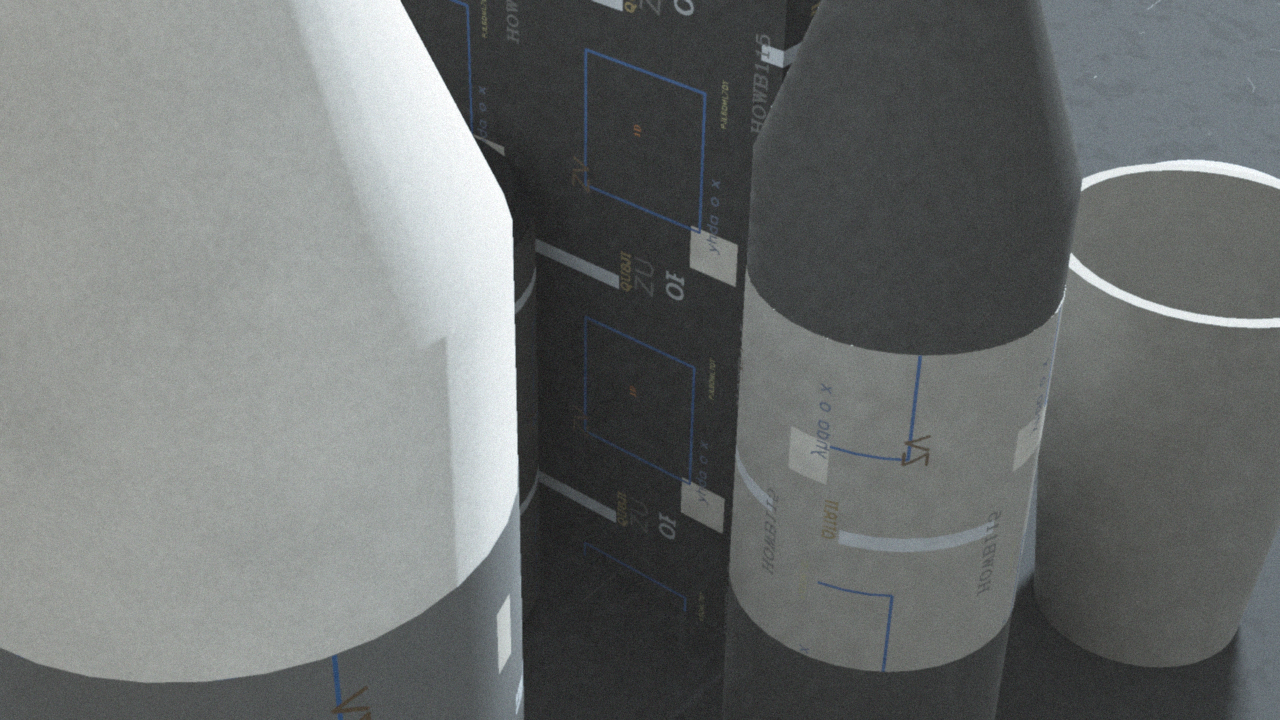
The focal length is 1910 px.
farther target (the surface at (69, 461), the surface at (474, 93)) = The surface at (474, 93)
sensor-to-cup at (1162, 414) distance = 0.394 m
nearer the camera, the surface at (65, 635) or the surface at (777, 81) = The surface at (65, 635)
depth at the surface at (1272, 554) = 0.475 m
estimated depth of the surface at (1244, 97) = 0.693 m
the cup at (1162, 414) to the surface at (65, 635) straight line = 0.250 m
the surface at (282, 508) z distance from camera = 0.205 m
